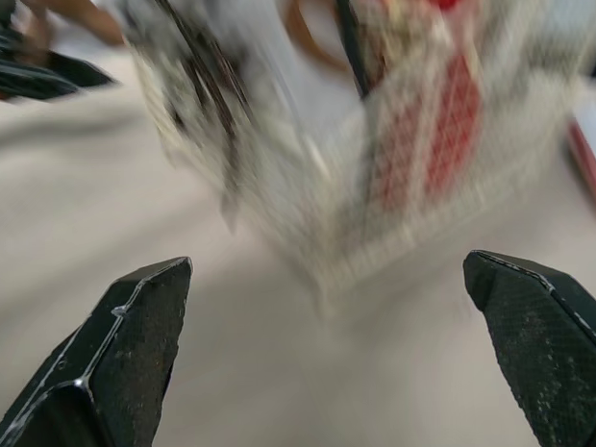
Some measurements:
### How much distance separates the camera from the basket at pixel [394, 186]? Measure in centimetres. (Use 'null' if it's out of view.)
19.3 cm

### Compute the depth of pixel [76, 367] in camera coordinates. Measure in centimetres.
5.7 cm

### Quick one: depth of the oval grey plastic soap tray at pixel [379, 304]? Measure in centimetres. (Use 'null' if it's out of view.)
null

